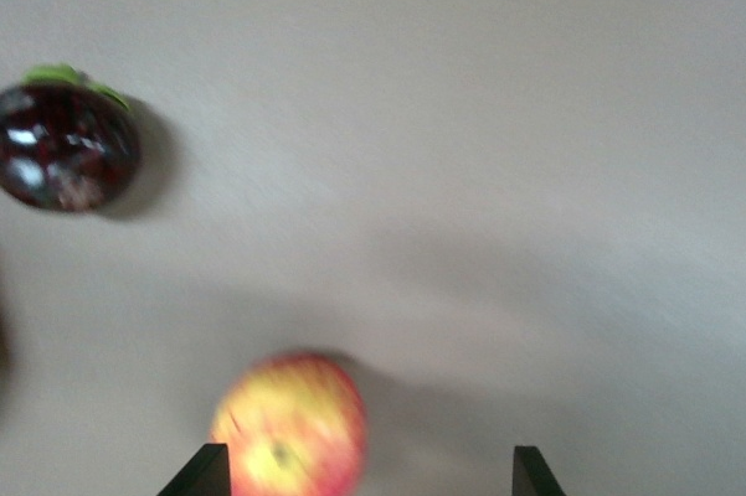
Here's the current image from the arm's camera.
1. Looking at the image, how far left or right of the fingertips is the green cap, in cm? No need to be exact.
Left: 15 centimeters
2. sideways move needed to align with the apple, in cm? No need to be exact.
Left: 4 centimeters
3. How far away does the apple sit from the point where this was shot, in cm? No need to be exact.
Approx. 21 centimeters
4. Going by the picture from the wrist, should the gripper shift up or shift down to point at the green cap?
Up
